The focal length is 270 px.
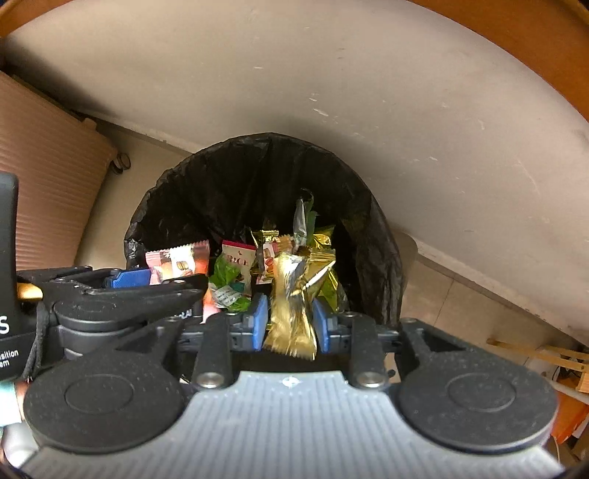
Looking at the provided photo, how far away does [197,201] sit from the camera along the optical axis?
1.086 feet

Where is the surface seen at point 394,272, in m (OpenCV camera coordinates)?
(0.101, 0.037, 0.255)

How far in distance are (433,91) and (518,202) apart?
151mm

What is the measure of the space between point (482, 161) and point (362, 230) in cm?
14.5

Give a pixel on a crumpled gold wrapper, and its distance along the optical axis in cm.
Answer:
[294,306], 13.9 cm

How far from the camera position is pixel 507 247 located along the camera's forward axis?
299mm

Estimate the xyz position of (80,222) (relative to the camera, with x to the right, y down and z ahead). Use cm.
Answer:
(-61.5, -3.6, 62.9)

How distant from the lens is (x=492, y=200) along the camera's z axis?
22.3cm

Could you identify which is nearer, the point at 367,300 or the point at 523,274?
the point at 367,300

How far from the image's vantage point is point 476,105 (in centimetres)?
13.1

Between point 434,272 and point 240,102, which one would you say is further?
point 434,272

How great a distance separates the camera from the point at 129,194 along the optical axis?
2.342ft

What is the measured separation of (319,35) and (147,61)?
0.771 ft

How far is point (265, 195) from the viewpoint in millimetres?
346

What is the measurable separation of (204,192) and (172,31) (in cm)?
19.7

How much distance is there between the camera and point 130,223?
271 millimetres

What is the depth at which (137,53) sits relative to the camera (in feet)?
0.768

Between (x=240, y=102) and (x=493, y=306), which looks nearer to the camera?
(x=240, y=102)
